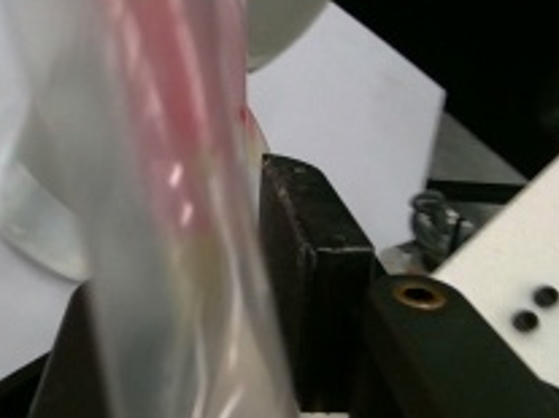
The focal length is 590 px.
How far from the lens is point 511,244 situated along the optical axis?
0.421ft

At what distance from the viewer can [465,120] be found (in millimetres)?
1489

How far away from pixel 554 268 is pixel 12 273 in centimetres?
23.2

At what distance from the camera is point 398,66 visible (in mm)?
537

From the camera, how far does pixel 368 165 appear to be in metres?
0.457

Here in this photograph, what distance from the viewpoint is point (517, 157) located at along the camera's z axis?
1520mm

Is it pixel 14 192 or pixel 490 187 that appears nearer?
pixel 14 192

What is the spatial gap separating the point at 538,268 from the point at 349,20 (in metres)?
0.439

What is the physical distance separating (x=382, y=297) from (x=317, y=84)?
0.402 metres

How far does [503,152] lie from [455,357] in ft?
5.138

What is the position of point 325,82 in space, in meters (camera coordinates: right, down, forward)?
(0.034, -0.100, 0.471)

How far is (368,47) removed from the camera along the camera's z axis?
0.525 meters

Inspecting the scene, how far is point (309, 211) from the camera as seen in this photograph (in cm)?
9.0

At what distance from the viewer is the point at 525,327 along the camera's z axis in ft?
0.405

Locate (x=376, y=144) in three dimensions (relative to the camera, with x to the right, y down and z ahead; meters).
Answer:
(0.072, -0.050, 0.473)

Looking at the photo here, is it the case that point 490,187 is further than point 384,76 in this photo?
Yes

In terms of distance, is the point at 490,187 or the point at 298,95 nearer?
the point at 298,95
